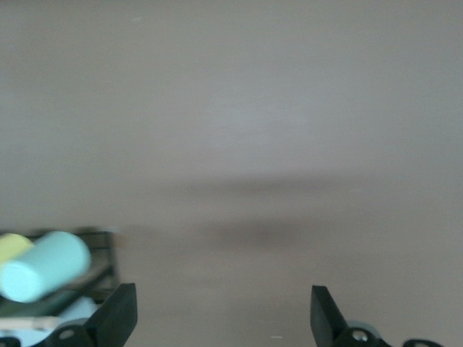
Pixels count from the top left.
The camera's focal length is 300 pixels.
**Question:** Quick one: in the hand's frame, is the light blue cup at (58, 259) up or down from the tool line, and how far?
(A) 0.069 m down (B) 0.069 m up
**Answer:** A

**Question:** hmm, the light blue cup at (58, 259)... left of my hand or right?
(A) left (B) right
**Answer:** A

